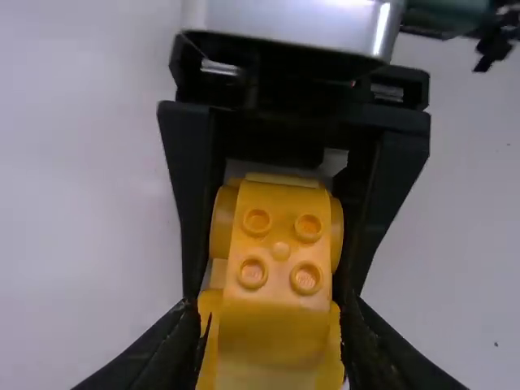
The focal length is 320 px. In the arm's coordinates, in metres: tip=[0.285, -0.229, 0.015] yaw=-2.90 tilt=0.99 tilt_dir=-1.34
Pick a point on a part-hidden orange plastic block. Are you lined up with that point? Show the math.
Part-hidden orange plastic block: pixel (277, 235)
Spot straight below the gripper: (268, 313)
Offset right in the picture ≈ 0.003 m
Offset up in the picture ≈ 0.023 m
Picture right, in the arm's axes = (cos(yaw), sin(yaw)) = (cos(-2.90), sin(-2.90)) = (-0.971, -0.239)
Picture up, in the arm's axes = (-sin(yaw), cos(yaw)) = (0.239, -0.971)
Move = offset right * picture right + offset up * picture up = 0.003 * (-0.971, -0.239) + 0.023 * (0.239, -0.971) = (0.003, -0.023) m
Target = tip + move = (0.285, -0.229) + (0.003, -0.023) = (0.288, -0.252) m
Length of the move = sqrt(0.003^2 + (-0.023)^2) = 0.023 m
Lined up (within 0.02 m)? 0.023 >= 0.02, so no
